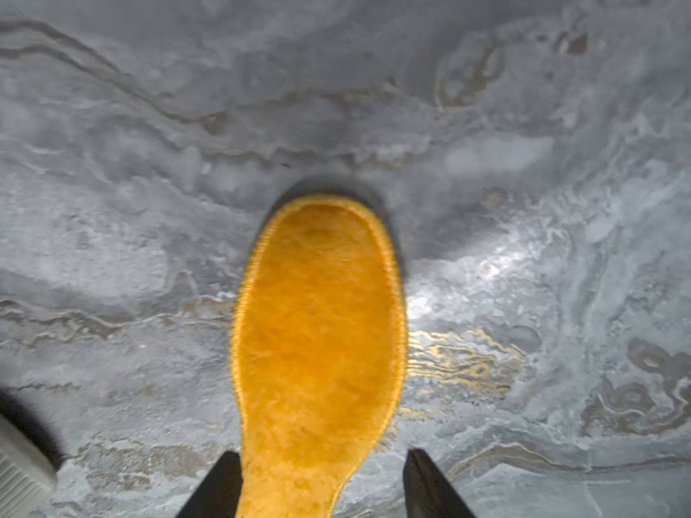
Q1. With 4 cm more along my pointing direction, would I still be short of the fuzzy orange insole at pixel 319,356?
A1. Yep.

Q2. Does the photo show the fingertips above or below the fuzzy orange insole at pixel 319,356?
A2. Below.

